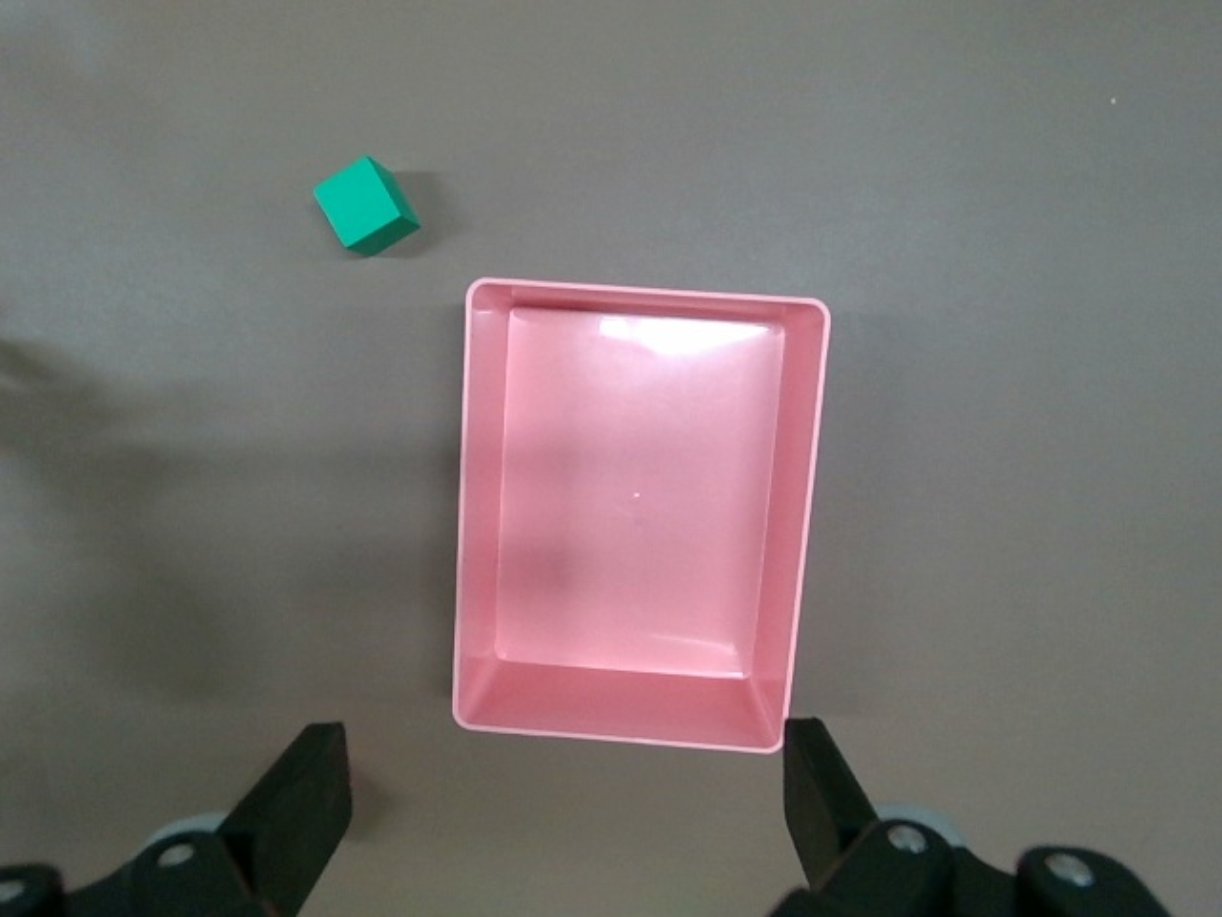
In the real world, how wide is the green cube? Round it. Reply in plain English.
Approximately 6 cm.

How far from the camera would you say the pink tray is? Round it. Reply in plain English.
It's about 60 cm away.

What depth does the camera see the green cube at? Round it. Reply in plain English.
Maybe 54 cm.

